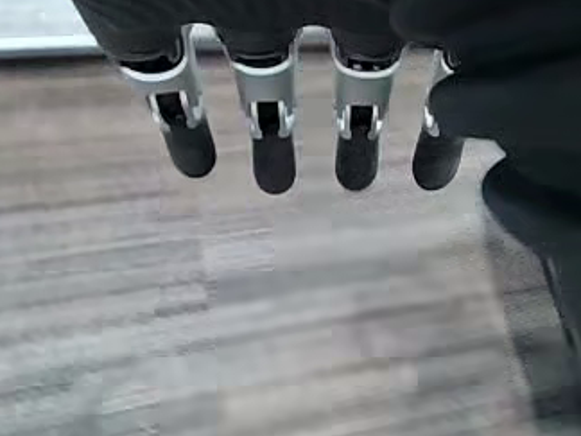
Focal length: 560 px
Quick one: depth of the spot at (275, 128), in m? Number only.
0.175

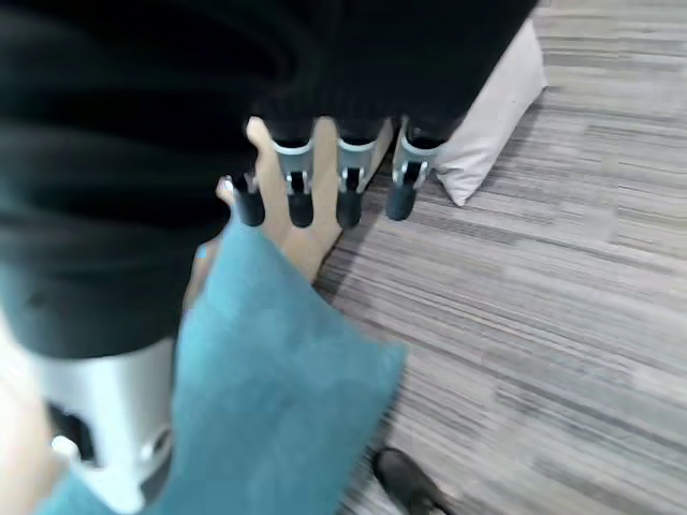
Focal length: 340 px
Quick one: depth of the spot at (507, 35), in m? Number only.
0.064

